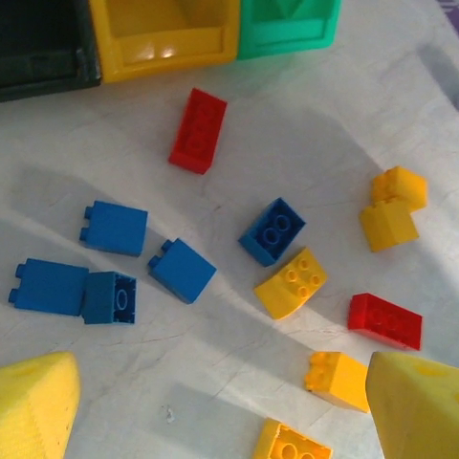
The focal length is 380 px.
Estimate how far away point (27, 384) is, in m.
0.072
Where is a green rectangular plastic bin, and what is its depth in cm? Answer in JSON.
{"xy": [275, 26], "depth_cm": 33.2}
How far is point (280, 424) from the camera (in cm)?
25.8
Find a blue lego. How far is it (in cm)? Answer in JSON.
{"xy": [277, 225], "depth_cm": 31.5}
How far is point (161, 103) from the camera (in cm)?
32.0
